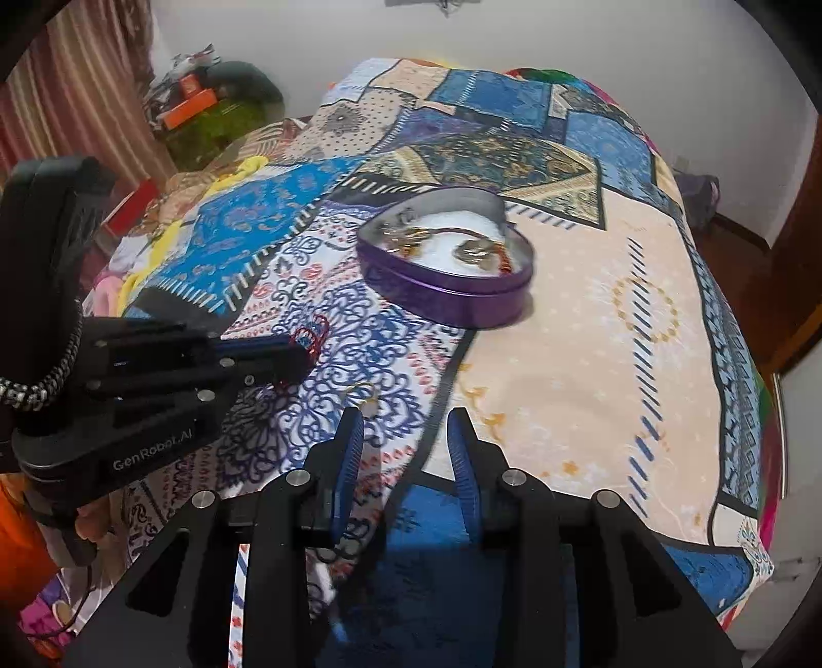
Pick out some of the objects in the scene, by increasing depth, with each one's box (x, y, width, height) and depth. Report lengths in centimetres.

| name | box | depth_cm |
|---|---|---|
| patchwork bedspread | [125, 59, 648, 560] | 13.8 |
| gold ring | [343, 381, 36, 38] | 14.4 |
| yellow cloth | [117, 156, 151, 161] | 42.4 |
| orange box | [159, 89, 59, 41] | 97.6 |

